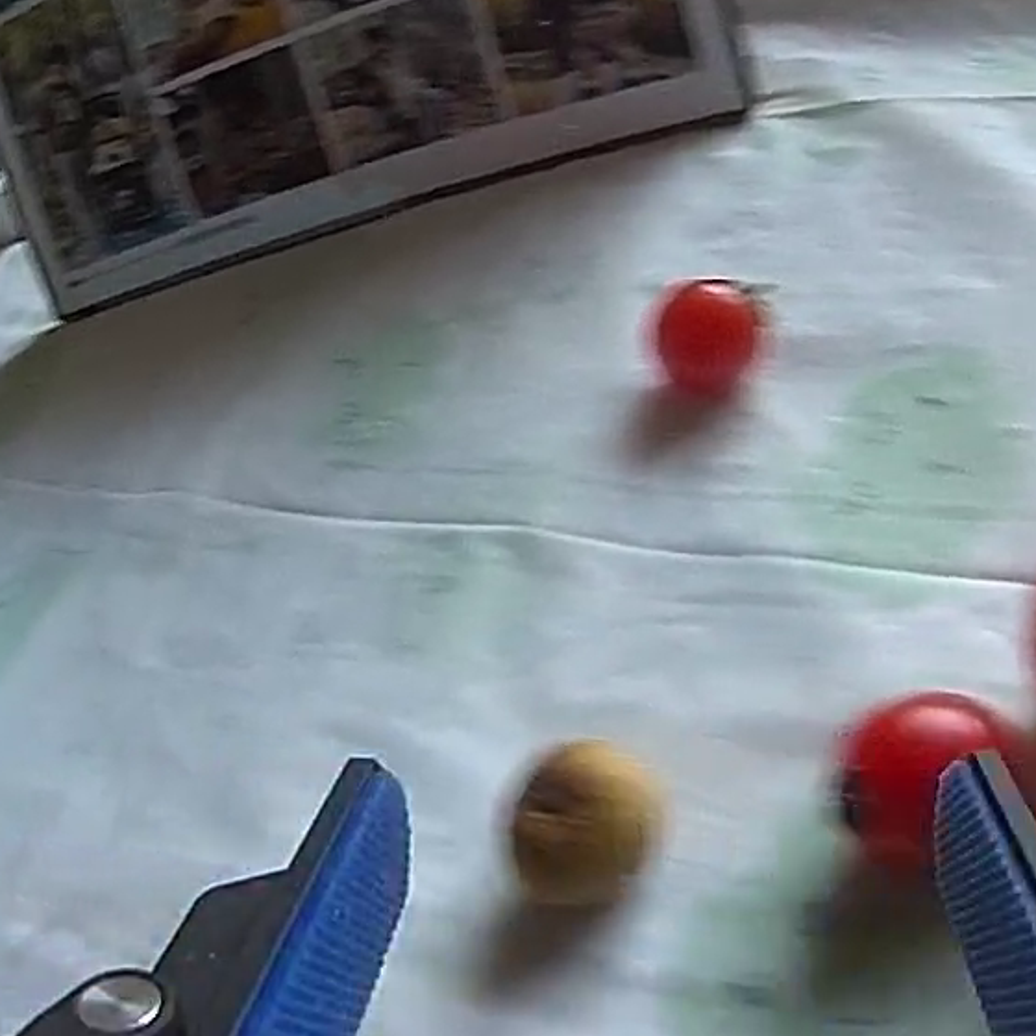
Query: If a divider were set up midway between the red tomato at (x=892, y=755) and the brown kiwi-like fruit at (x=585, y=822), which compartment would the red tomato at (x=892, y=755) end up in, from the camera's view: left or right?
Result: Right
Query: For someone facing the camera, would it be right to tell them the brown kiwi-like fruit at (x=585, y=822) is on their left compared to the red tomato at (x=892, y=755)?
Result: No
